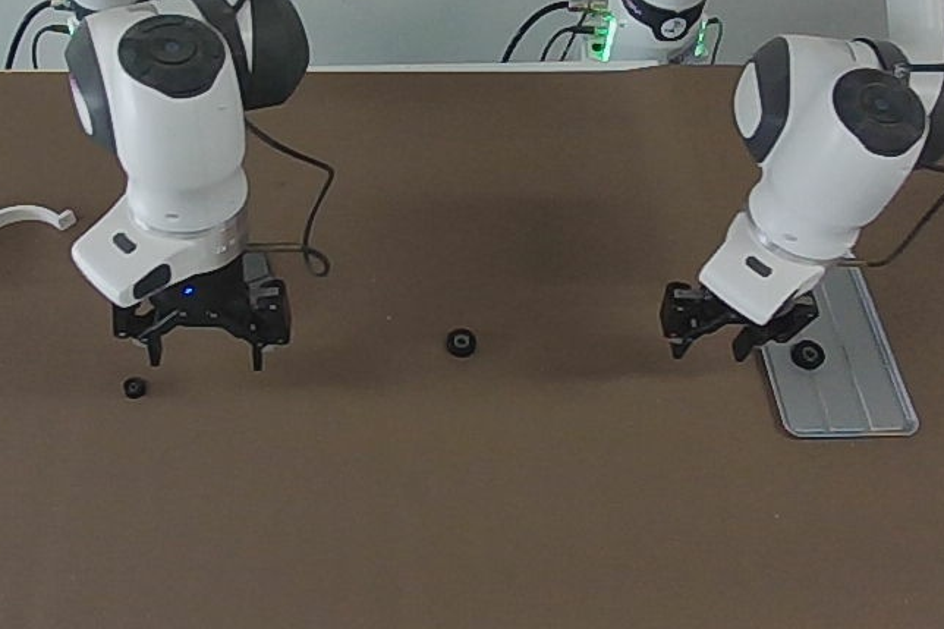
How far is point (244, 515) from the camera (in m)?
0.877
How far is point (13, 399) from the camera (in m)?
0.943
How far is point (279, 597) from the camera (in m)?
0.832
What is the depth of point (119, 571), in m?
0.844
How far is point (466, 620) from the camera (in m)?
0.824
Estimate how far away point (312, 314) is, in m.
1.016
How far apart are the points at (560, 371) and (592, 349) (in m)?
0.048
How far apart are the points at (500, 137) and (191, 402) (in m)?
0.517
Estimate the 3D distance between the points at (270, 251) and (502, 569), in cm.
44.1
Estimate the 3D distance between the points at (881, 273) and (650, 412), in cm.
35.2
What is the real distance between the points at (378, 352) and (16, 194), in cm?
49.4
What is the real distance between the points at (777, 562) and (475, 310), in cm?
39.2
